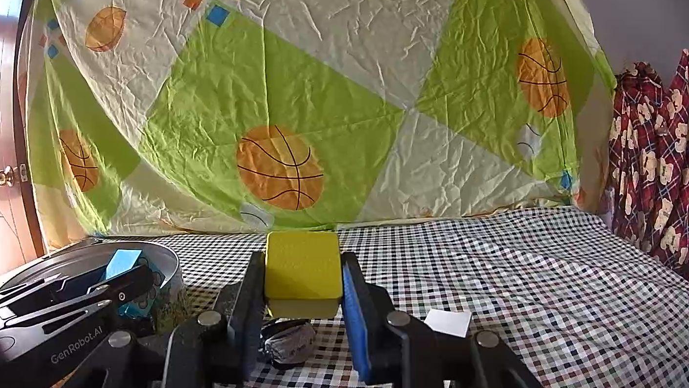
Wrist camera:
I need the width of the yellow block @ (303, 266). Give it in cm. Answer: 2.7
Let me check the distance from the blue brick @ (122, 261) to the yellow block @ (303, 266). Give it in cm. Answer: 14.8
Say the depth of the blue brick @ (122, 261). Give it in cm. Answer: 18.0
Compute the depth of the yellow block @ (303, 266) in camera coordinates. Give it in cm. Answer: 10.7
